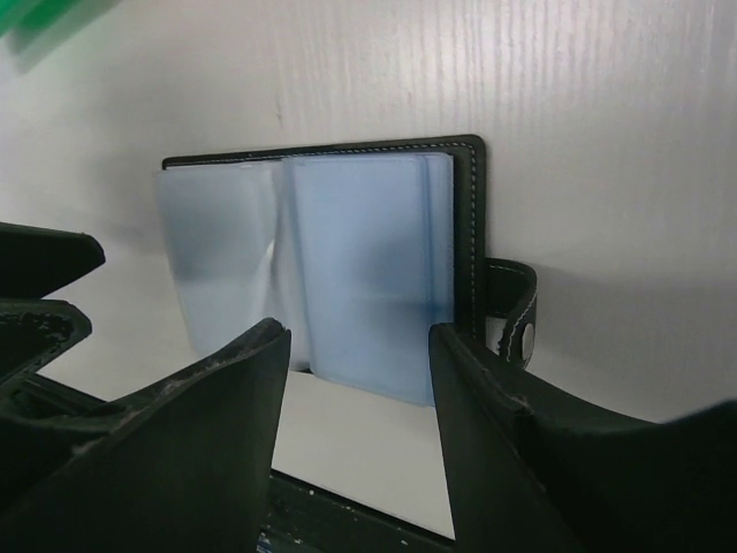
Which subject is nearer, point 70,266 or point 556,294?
point 556,294

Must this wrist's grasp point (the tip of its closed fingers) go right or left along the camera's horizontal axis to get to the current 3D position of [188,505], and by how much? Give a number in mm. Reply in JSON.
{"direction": "left", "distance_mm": 24}

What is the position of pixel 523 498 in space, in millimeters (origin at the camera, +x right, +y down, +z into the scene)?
(22, 32, 64)

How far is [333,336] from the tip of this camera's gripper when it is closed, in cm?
4.1

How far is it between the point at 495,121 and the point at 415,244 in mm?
47

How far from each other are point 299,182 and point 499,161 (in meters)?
0.075

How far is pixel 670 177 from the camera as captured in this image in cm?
12.1

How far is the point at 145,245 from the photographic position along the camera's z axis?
0.846 feet

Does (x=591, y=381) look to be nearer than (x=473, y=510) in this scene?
No

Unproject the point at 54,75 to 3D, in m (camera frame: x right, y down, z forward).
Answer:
(-0.177, -0.113, 0.255)

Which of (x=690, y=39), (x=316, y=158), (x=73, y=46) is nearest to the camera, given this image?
(x=690, y=39)

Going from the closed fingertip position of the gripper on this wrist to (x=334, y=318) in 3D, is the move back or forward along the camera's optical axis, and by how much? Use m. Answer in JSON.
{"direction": "forward", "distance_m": 0.035}

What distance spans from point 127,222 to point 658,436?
0.279 m

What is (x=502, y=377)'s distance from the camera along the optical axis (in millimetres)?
92

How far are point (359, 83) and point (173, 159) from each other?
0.371 feet

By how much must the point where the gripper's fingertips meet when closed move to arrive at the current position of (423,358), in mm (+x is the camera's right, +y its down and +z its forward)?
(24, 13, 18)

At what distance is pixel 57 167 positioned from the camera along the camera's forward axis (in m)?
0.283

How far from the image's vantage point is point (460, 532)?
10.3 cm

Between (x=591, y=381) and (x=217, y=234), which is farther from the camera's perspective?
(x=217, y=234)

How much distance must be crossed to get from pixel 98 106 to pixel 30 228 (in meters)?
0.086

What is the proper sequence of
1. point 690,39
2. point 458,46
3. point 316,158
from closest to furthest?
point 690,39 < point 458,46 < point 316,158

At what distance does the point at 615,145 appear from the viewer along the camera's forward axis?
12.6 cm

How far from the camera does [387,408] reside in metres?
0.201

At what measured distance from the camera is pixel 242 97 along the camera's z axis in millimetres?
190

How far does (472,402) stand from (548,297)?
0.232 ft

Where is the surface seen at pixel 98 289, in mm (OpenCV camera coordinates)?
(-180, 11, 303)

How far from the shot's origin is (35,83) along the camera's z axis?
0.880 ft
